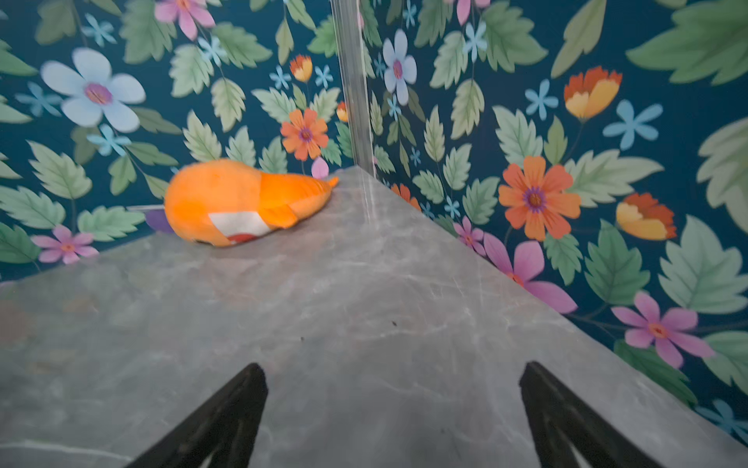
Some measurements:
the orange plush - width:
9.0 cm
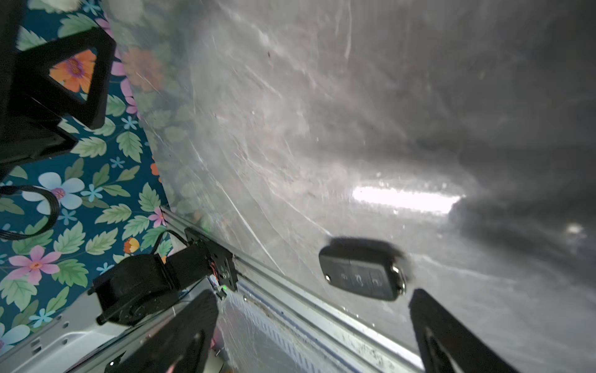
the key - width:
4.0 cm
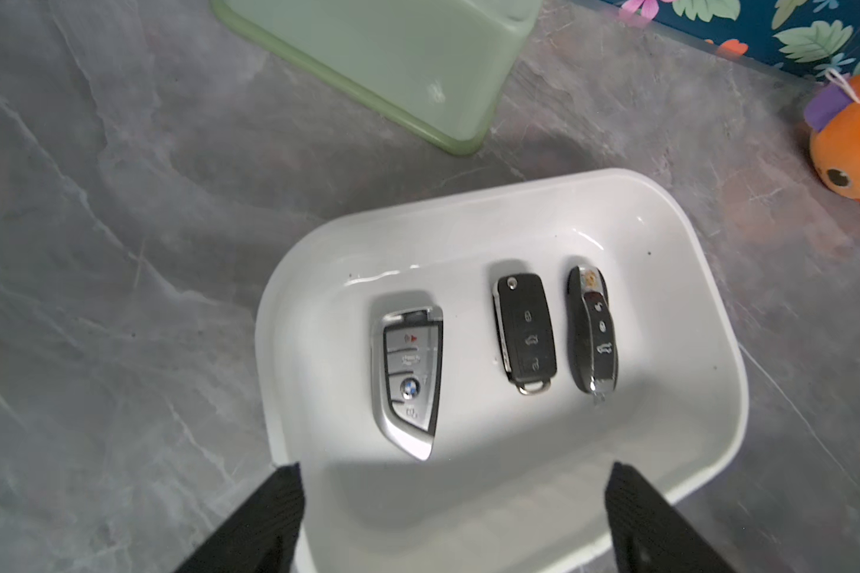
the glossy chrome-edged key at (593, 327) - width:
2.8 cm
